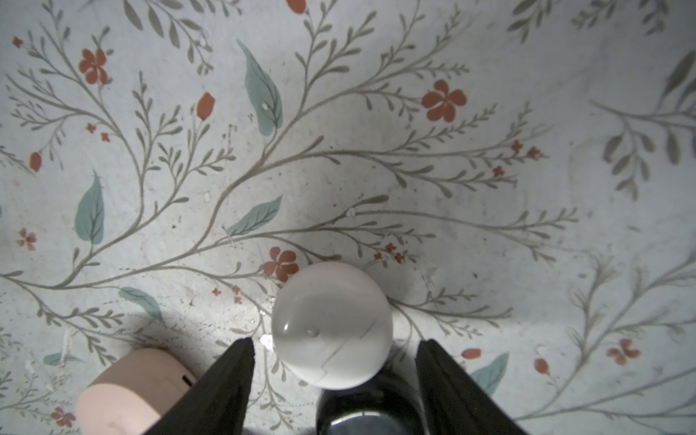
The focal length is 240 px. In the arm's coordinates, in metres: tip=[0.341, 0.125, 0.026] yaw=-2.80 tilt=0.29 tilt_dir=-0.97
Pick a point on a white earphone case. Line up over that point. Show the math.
White earphone case: pixel (331, 327)
Spot straight below the gripper: (339, 352)
Error right in the picture: about -0.003 m
Error up in the picture: about 0.010 m
Picture right, in the arm's axes = (cos(yaw), sin(yaw)) = (cos(-2.80), sin(-2.80)) = (-0.942, -0.335)
Picture up, in the arm's axes = (-sin(yaw), cos(yaw)) = (0.335, -0.942)
Move = error right * picture right + error up * picture up = -0.003 * (-0.942, -0.335) + 0.010 * (0.335, -0.942) = (0.006, -0.008) m
Goal = tip + move = (0.341, 0.125) + (0.006, -0.008) = (0.347, 0.117) m
Distance to move = sqrt(0.006^2 + (-0.008)^2) = 0.010 m
Lined up before the move (within 0.02 m)? 0.010 < 0.02, so yes
